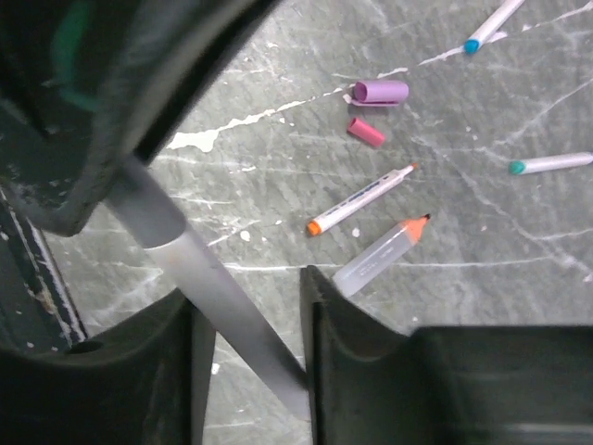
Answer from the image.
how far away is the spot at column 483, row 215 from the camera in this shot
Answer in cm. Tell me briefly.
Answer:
The range from the camera to the spot at column 483, row 215 is 38.3cm.
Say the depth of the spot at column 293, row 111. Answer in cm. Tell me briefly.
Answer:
Looking through the camera, the spot at column 293, row 111 is about 32.4cm away.
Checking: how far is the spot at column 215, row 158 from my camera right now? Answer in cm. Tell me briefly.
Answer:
In camera coordinates, the spot at column 215, row 158 has a depth of 30.7cm.
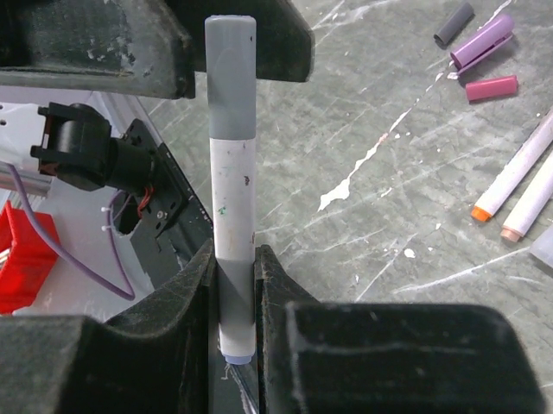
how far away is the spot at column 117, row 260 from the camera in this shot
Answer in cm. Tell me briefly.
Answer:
The range from the camera to the spot at column 117, row 260 is 51.7cm.
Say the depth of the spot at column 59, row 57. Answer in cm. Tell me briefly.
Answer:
Looking through the camera, the spot at column 59, row 57 is about 9.8cm away.
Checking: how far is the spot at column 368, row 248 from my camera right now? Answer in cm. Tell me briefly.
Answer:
In camera coordinates, the spot at column 368, row 248 has a depth of 30.9cm.
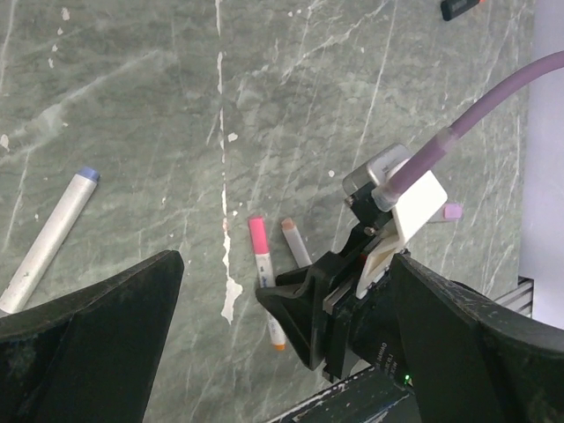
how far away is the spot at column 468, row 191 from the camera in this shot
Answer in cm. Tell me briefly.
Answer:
The range from the camera to the spot at column 468, row 191 is 53.7cm.
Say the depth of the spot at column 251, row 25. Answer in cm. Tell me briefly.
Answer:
Looking through the camera, the spot at column 251, row 25 is about 30.4cm away.
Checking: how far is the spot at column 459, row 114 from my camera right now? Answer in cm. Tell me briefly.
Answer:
In camera coordinates, the spot at column 459, row 114 has a depth of 50.5cm.
